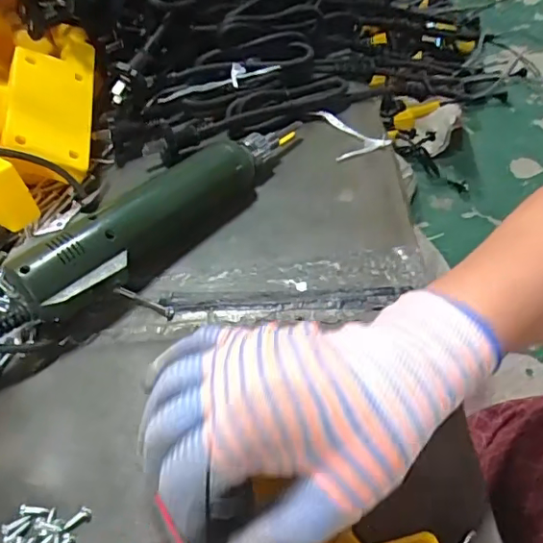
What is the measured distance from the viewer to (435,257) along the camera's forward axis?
1192 mm

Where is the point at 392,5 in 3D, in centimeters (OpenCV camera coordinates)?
(12.5, -27.6, 57.4)

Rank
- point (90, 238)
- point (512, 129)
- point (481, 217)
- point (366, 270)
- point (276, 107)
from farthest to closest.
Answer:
point (512, 129) > point (481, 217) > point (276, 107) > point (366, 270) > point (90, 238)

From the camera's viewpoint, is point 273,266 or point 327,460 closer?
point 327,460

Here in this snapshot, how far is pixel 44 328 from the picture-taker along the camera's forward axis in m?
0.333

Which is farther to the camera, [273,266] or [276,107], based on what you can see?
[276,107]

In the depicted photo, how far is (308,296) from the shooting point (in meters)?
0.346

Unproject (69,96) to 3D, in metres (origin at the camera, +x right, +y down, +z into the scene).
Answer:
(-0.155, -0.134, 0.411)

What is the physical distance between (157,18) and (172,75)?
0.152 feet

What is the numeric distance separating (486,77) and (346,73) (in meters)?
1.455

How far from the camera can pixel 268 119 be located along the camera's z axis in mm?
458

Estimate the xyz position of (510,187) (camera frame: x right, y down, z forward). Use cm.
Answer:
(63.9, -22.3, 149.3)

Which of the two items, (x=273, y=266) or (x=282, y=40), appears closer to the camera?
(x=273, y=266)

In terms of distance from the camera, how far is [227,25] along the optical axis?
0.482m

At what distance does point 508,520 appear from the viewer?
326 mm

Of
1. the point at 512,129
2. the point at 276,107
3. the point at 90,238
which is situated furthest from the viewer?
the point at 512,129

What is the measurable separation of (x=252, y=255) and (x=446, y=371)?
0.184 meters

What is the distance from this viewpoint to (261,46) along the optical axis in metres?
0.488

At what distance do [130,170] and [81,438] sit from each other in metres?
0.232

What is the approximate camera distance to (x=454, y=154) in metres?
1.562

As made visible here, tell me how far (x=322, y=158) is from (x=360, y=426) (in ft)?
0.928

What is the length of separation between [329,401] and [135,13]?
15.53 inches

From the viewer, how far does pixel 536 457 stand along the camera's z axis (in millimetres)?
384
